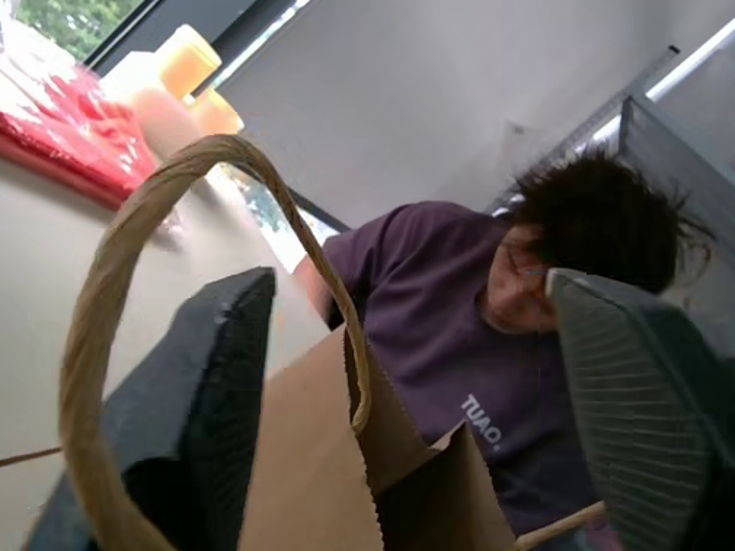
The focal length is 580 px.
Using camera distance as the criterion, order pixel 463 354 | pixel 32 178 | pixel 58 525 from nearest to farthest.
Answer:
1. pixel 58 525
2. pixel 32 178
3. pixel 463 354

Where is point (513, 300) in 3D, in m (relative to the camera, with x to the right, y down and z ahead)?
(0.196, 0.033, 0.783)

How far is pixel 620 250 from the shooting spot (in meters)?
0.68

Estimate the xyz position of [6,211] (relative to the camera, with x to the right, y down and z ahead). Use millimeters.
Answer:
(-219, -39, 338)

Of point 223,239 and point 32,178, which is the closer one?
point 32,178

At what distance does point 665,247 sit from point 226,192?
549mm

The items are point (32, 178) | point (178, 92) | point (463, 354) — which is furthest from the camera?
point (463, 354)

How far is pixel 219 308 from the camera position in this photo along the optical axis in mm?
78

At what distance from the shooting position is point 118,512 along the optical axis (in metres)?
0.06

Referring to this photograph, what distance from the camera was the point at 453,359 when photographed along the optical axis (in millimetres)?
901

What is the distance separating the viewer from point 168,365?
0.07 metres

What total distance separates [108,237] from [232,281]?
2.9 cm

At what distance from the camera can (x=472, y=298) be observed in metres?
0.90

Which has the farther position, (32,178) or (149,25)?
(149,25)

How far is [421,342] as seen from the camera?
0.93m

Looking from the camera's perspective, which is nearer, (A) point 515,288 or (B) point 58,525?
(B) point 58,525

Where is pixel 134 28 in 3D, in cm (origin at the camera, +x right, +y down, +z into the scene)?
(-40.4, -43.0, 96.3)

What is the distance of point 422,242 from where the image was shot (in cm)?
94.6

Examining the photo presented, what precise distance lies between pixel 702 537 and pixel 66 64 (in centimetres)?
57.6

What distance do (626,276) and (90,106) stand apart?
0.59 metres

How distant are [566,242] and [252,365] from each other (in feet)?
2.19

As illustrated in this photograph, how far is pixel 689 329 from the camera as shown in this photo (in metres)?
0.08
